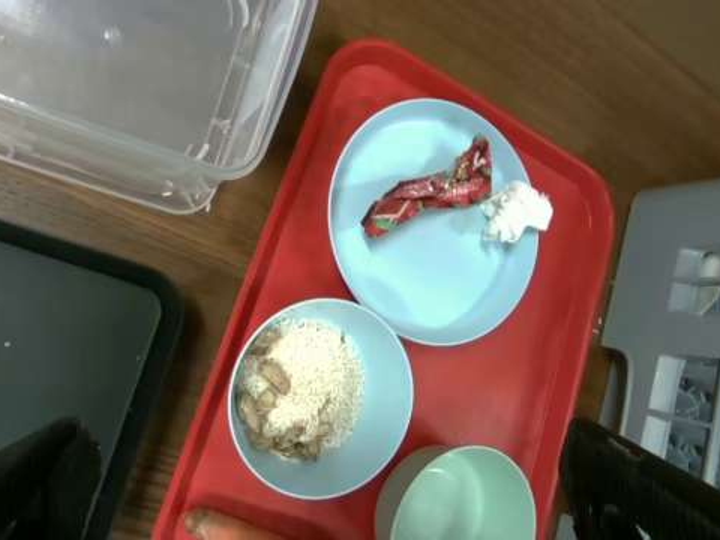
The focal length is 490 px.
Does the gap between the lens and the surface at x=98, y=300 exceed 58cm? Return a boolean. false
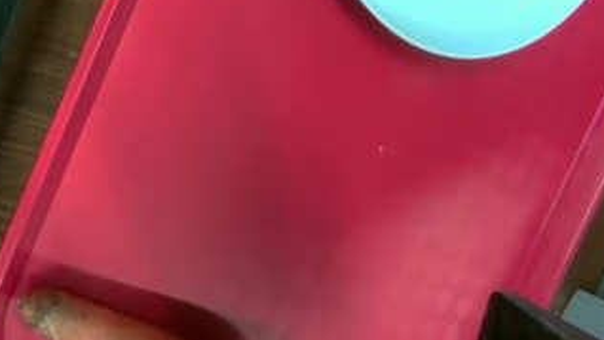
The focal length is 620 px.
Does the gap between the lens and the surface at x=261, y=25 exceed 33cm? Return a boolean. false
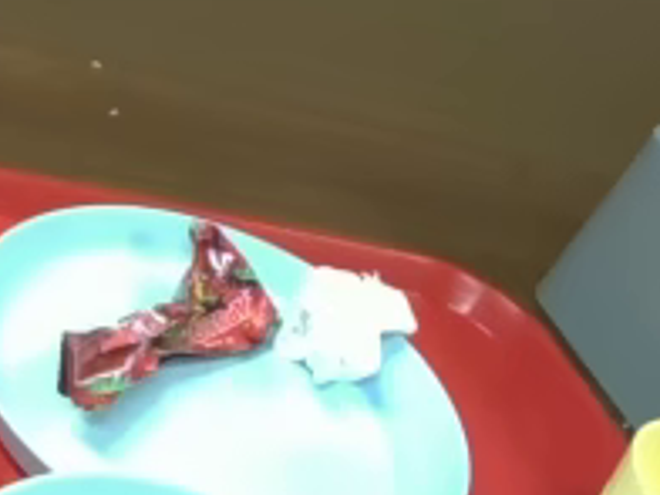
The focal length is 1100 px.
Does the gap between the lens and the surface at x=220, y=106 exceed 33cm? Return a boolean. true
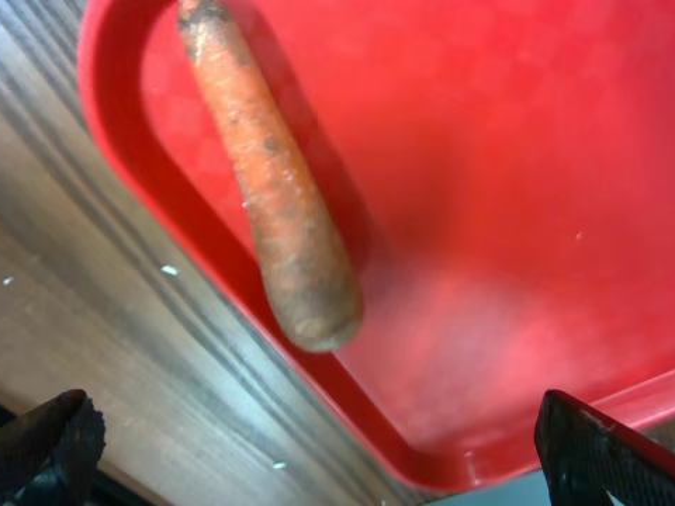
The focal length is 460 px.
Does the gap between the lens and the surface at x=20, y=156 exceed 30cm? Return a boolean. false
